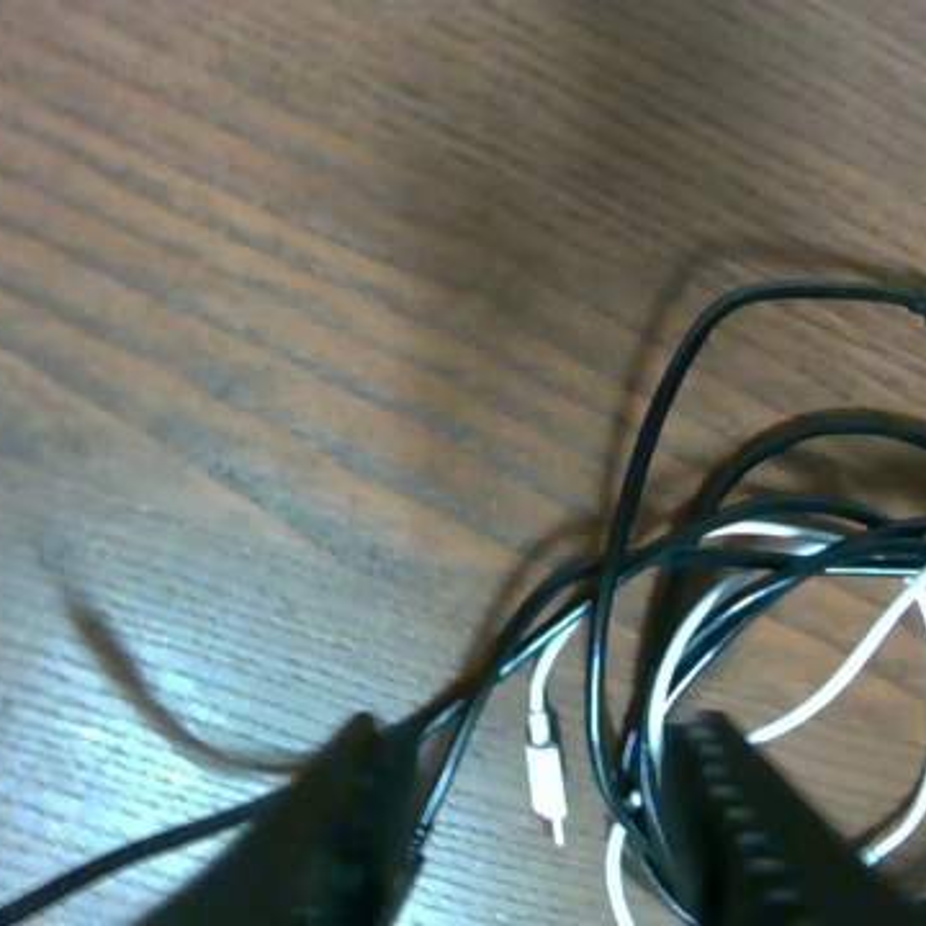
**Question:** need to line up on the white plug, how much each way
(Unit: centimetres) No need to be exact. Return JSON. Positive means left and down.
**Answer:** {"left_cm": 0, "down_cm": 9}

**Question:** How much further along its pointing direction must the tool tip go to reach the level of the white plug? (Unit: centimetres) No need to be exact. Return JSON.
**Answer:** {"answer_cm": 8}

